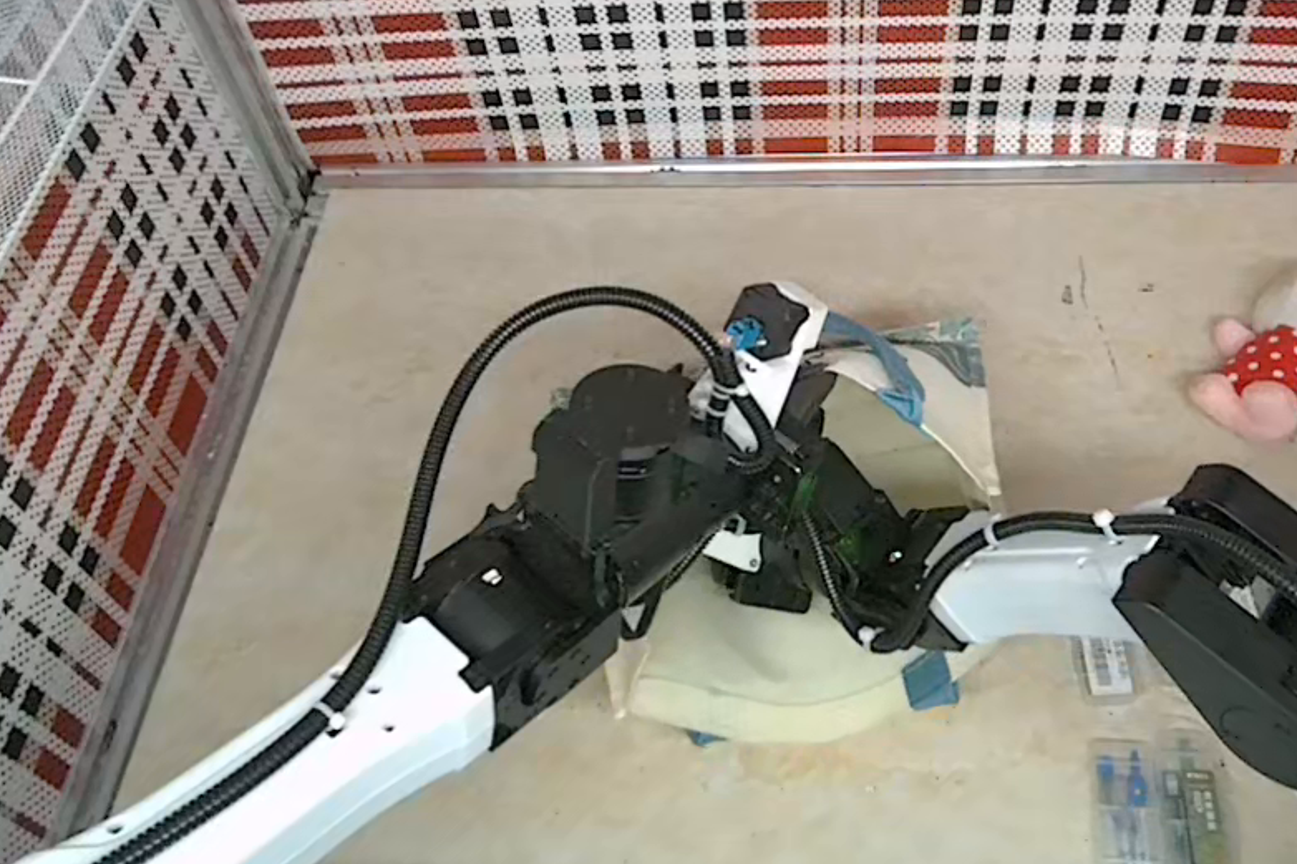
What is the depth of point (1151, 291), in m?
1.146
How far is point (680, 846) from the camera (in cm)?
83.0
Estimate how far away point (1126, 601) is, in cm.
54.4
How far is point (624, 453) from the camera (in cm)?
54.4
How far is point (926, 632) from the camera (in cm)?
72.1
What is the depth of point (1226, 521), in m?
0.562
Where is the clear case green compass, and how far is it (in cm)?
(1196, 795), 83.2 cm
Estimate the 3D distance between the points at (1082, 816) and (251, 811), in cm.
57.5
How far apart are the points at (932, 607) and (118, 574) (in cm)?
68.8
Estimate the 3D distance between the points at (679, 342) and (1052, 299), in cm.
59.3
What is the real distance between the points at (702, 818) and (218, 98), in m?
0.781
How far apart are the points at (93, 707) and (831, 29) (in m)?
0.841
